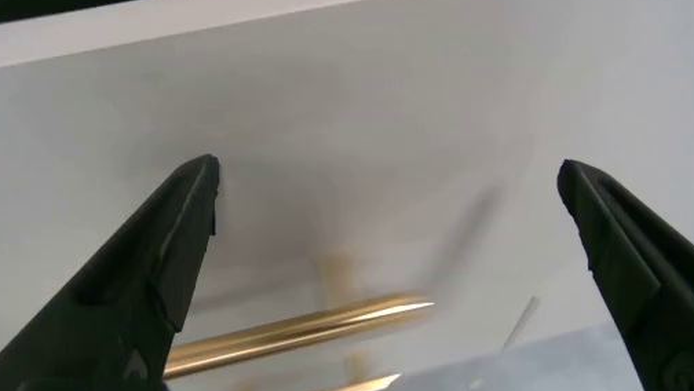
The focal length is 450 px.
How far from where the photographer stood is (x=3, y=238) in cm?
16.8

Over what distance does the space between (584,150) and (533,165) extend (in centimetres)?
2.4

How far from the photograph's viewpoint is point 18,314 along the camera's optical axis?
20.0 centimetres

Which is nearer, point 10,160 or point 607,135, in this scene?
point 10,160

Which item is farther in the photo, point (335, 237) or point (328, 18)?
point (335, 237)

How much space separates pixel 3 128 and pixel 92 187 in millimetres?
32

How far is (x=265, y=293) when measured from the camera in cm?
23.0

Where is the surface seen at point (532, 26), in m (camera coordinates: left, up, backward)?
(-0.064, 0.058, -0.153)

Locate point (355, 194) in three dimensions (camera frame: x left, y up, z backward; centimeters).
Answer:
(-0.4, 0.0, -19.9)

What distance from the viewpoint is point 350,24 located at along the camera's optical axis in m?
0.136

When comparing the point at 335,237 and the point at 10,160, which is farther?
the point at 335,237

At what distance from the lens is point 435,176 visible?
0.666 ft

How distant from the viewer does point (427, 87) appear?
0.534ft

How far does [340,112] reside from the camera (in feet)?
0.530

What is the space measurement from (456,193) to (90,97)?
0.154 m

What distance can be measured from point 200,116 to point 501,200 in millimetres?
149

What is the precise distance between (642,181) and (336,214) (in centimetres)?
15.6

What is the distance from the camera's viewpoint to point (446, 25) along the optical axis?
14.4 cm

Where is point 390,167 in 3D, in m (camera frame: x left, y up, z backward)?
(-0.018, 0.012, -0.191)

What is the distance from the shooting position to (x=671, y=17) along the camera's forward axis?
164mm

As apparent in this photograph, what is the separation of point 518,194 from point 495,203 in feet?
0.039
